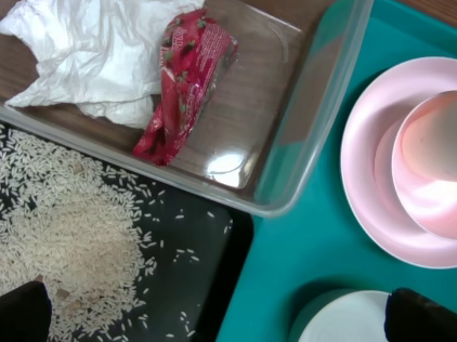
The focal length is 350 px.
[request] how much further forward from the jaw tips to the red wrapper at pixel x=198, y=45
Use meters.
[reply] Something like 0.207 m.
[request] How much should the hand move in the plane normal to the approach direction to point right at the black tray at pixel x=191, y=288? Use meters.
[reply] The sideways and vertical offset from the gripper's axis to the black tray at pixel x=191, y=288 is 0.024 m to the left and 0.145 m down.
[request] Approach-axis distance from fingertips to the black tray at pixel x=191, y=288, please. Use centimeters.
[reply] Looks like 15.7 cm.
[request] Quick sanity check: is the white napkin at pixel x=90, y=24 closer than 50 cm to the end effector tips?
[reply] yes
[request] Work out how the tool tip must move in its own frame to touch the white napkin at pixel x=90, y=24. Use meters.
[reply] Move the gripper 0.096 m to the left, 0.060 m up and 0.213 m forward.
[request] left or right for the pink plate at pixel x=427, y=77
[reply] Going by the photo, right.
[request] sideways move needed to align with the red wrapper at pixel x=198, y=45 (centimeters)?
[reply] Looks like 1.5 cm to the left.
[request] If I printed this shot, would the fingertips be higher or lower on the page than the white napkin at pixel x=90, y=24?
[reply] The fingertips are lower in the shot.
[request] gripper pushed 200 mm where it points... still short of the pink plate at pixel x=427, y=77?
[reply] yes
